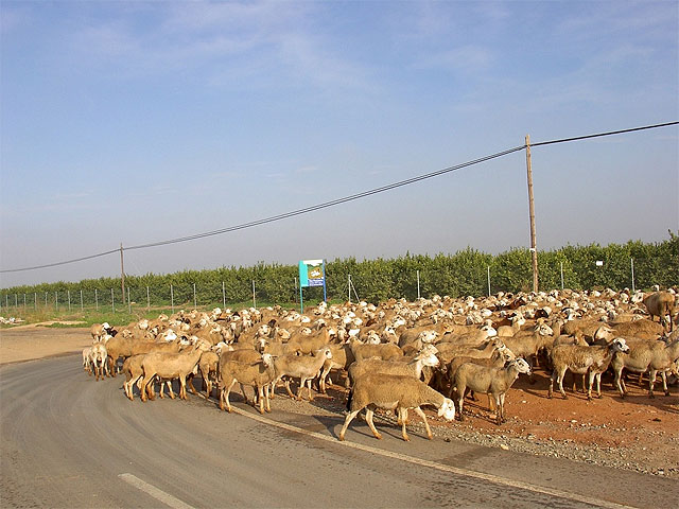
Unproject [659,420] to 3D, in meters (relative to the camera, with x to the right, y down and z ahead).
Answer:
(5.62, 2.92, 11.16)

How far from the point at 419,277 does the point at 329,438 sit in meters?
36.3

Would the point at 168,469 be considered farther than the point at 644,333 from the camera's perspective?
No

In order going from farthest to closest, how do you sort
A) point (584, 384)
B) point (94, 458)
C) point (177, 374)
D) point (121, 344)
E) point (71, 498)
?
point (121, 344) > point (177, 374) > point (584, 384) > point (94, 458) > point (71, 498)

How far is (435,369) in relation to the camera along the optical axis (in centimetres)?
1334

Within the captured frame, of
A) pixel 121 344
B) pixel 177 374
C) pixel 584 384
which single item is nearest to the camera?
pixel 584 384

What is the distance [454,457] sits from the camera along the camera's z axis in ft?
30.8

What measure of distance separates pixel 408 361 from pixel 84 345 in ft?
89.0

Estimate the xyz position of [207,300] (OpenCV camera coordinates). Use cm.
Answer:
(-1294, 452, 6222)

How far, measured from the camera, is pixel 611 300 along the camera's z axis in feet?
84.2

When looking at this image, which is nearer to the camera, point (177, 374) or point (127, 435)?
point (127, 435)

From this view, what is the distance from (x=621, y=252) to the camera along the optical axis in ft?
155

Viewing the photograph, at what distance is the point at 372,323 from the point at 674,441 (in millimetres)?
13185

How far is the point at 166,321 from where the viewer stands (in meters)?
28.7

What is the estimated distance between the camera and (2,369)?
25.1 metres

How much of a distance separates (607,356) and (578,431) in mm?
2868

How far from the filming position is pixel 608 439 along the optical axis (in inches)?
403

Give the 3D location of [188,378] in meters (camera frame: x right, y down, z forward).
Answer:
(-4.11, 3.36, 17.27)

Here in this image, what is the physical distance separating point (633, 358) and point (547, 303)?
11059mm

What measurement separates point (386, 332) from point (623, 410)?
22.4 feet

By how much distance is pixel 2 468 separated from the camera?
9891mm

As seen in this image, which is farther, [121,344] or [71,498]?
[121,344]

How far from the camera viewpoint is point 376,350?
1484cm
